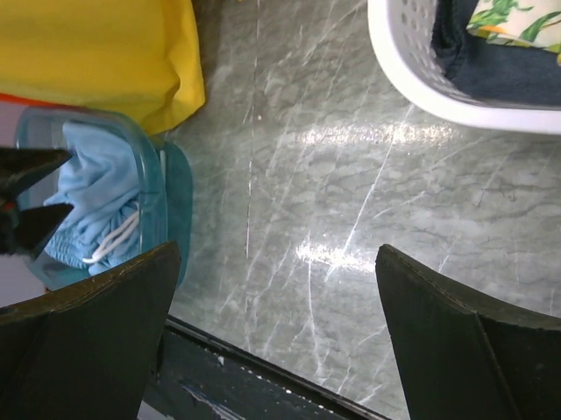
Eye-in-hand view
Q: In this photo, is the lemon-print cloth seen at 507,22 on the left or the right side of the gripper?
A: Right.
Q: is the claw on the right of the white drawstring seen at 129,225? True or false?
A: True.
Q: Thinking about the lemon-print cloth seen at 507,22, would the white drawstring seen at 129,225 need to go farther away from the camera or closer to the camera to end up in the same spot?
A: Closer.
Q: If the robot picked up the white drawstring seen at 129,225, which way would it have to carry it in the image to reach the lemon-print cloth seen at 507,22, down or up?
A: Up.
